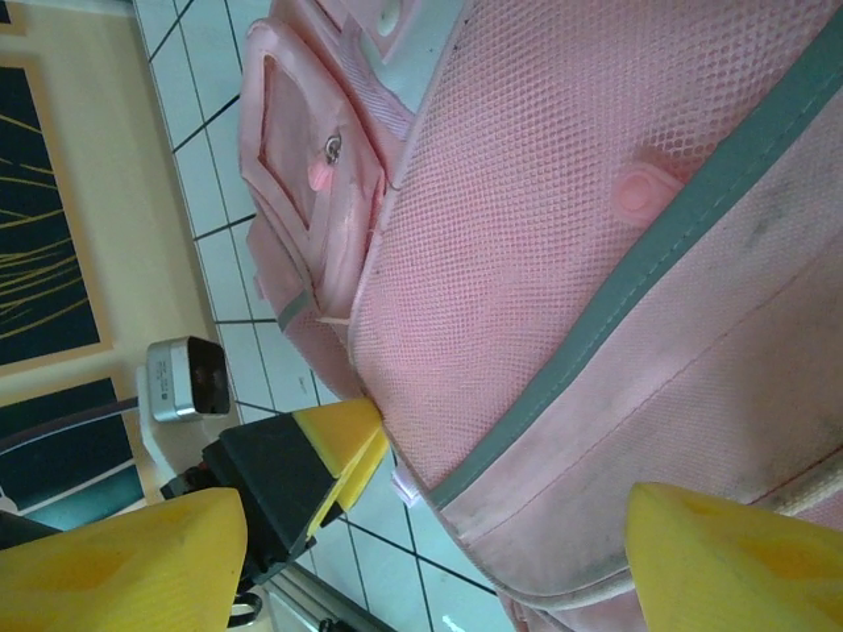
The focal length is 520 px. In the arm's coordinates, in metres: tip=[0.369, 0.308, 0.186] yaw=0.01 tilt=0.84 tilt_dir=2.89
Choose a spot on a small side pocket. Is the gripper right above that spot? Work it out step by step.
Small side pocket: at (310, 171)
Going straight down, the gripper lands at: (748, 324)
Gap right in the image ~ -0.184 m
Gap up in the image ~ 0.062 m
Image right, in the arm's axes = (cos(yaw), sin(yaw)) = (cos(0.01), sin(0.01)) = (1.000, 0.010)
Image up, in the arm's axes = (-sin(yaw), cos(yaw)) = (-0.010, 1.000)
Move = gap right * image right + gap up * image up = -0.184 * (1.000, 0.010) + 0.062 * (-0.010, 1.000) = (-0.185, 0.060) m
Goal = tip + move = (0.369, 0.308) + (-0.185, 0.060) = (0.184, 0.368) m
Distance to move = sqrt((-0.185)**2 + 0.060**2) = 0.194 m
Lined up (within 0.02 m)? 0.194 >= 0.02, so no
